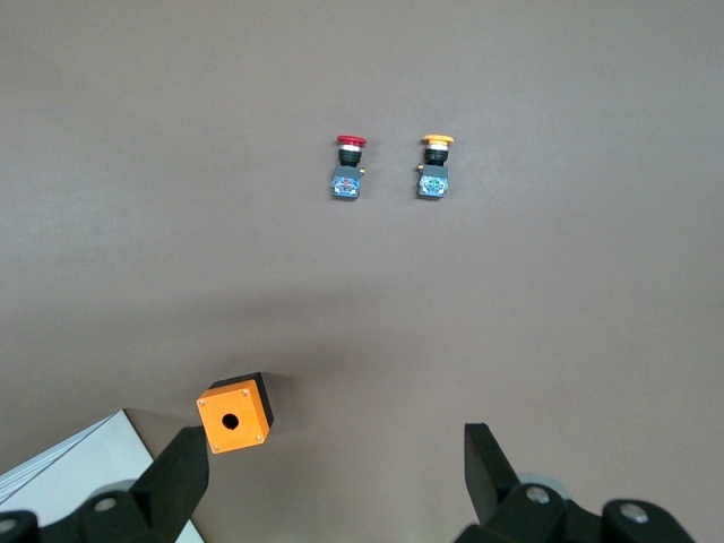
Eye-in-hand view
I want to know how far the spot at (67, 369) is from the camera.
Approx. 62.6 centimetres
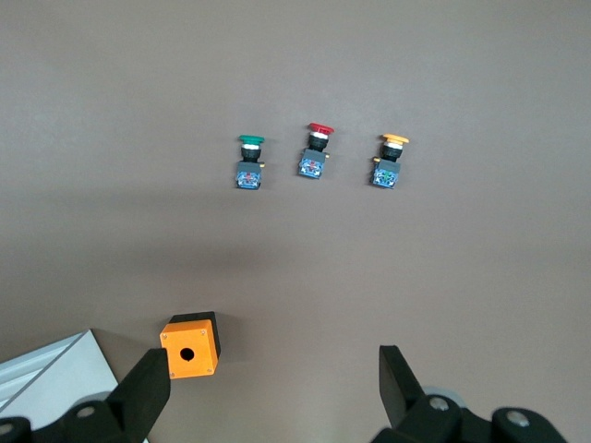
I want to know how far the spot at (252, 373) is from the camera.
Approx. 61.9 centimetres
